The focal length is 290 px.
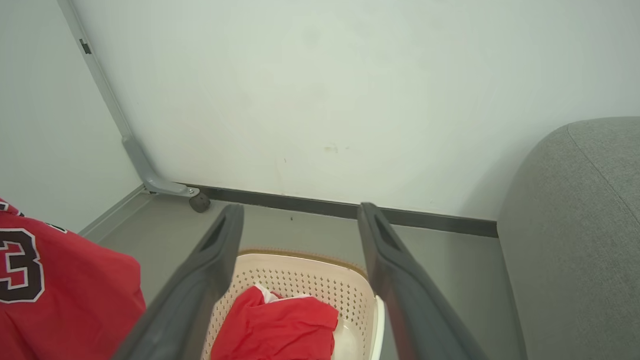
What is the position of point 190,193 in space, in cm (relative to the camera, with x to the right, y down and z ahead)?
(-39.2, 4.2, 86.0)

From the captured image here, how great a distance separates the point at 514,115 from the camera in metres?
0.527

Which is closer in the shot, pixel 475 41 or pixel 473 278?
pixel 475 41

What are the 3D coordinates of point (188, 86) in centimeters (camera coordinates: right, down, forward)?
(-32.6, -23.1, 72.3)

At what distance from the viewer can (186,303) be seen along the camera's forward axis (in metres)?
0.067

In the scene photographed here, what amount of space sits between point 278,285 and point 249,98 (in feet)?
1.411

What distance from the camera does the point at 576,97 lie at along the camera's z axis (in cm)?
48.0

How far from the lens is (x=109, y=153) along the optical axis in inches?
31.61

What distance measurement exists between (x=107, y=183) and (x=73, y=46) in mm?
356

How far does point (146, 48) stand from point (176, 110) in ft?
0.504

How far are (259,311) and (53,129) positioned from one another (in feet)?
2.175

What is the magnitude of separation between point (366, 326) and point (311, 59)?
1.686ft

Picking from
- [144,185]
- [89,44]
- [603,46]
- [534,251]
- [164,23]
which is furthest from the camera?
[144,185]

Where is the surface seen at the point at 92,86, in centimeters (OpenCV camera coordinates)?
(-60.0, -24.8, 74.8)

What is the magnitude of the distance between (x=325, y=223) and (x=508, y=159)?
0.437m

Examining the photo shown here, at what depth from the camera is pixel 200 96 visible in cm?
72.8

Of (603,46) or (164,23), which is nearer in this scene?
(603,46)

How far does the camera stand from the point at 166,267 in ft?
2.282

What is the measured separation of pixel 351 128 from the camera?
2.124ft

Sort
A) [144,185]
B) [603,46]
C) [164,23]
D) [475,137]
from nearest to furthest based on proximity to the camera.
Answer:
1. [603,46]
2. [475,137]
3. [164,23]
4. [144,185]

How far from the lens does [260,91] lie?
0.669 metres

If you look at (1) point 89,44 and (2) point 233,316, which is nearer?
(2) point 233,316

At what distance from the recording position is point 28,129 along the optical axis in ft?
2.027
